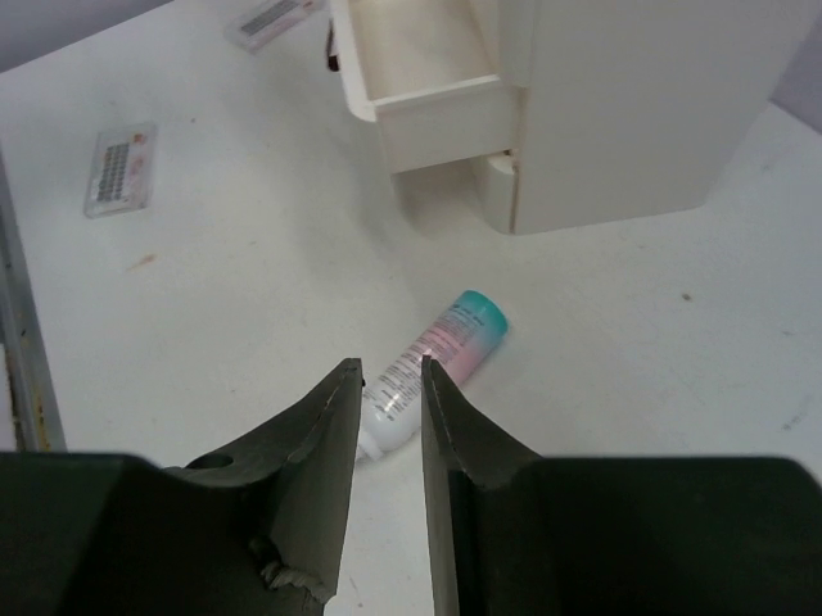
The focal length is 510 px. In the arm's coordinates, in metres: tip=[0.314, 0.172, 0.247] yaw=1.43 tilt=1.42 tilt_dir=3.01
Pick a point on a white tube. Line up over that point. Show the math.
White tube: at (469, 330)
Spot straight below the gripper: (429, 508)
Error right in the image: about 0.032 m
Error up in the image: about 0.112 m
Image right, in the arm's axes = (cos(yaw), sin(yaw)) = (cos(1.43), sin(1.43)) = (0.140, 0.990)
Image up, in the arm's axes = (-sin(yaw), cos(yaw)) = (-0.990, 0.140)
Move = error right * image right + error up * image up = 0.032 * (0.140, 0.990) + 0.112 * (-0.990, 0.140) = (-0.106, 0.047) m
Target = tip + move = (0.314, 0.172) + (-0.106, 0.047) = (0.208, 0.219) m
Length of the move = sqrt((-0.106)^2 + 0.047^2) = 0.116 m
Lined up already (within 0.02 m)? 0.116 >= 0.02, so no
